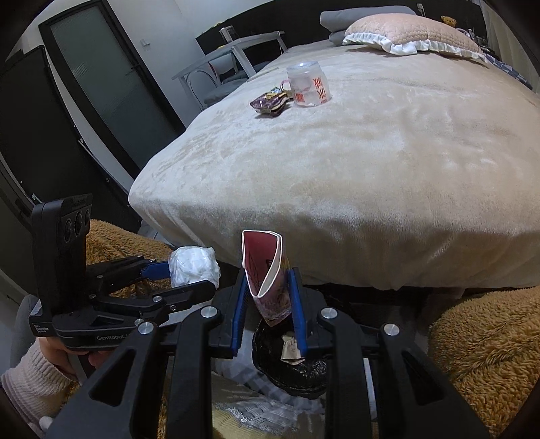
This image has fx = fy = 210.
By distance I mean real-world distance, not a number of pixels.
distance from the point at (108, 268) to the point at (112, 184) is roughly 50.5 inches
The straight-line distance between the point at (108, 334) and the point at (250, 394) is 15.3 inches.
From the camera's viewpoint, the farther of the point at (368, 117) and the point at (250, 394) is the point at (250, 394).
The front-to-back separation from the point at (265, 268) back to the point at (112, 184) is 37.8 inches.
